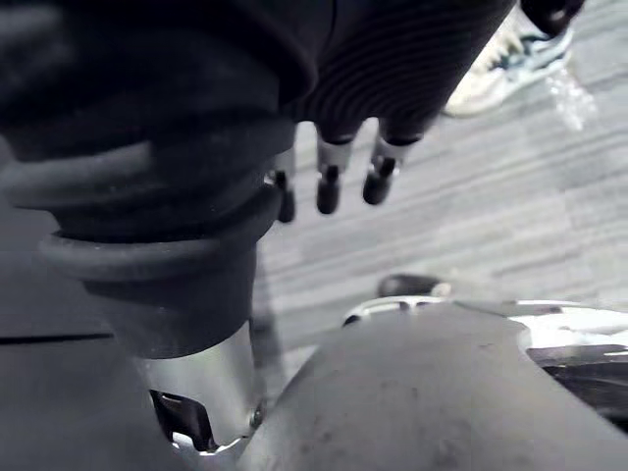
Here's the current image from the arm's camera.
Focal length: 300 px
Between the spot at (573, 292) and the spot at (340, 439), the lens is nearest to the spot at (340, 439).
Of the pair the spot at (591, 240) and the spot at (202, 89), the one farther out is the spot at (591, 240).
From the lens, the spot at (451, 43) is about 7 centimetres away.
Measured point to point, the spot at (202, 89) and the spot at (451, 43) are 6 centimetres apart.
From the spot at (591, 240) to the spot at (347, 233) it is 43 centimetres.
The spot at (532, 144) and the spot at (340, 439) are 68 centimetres apart.
